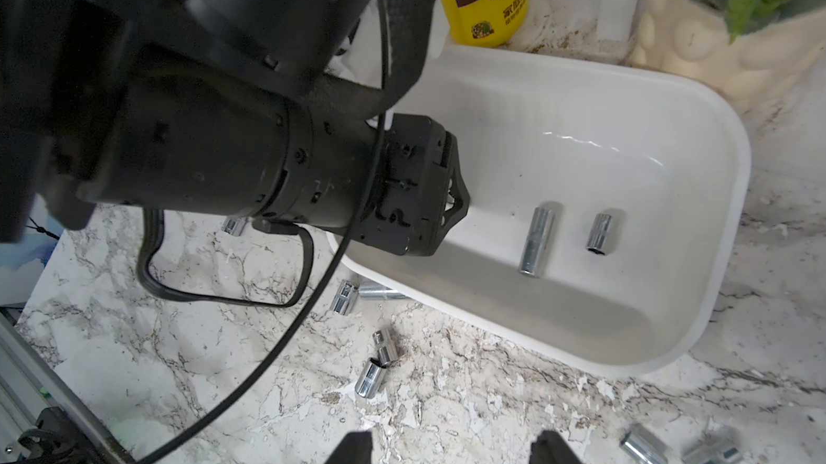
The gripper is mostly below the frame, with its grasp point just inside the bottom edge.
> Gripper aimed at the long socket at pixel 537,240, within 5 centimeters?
no
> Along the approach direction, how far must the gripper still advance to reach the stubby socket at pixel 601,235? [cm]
approx. 16.3 centimeters
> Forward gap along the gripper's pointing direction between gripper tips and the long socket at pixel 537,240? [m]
approx. 0.171 meters
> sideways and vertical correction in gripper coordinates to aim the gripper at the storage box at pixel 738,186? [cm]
15.0 centimeters to the right, 3.6 centimeters up
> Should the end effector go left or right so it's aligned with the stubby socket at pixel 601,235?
right
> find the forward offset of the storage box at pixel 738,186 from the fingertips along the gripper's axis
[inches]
approx. 4.5 inches
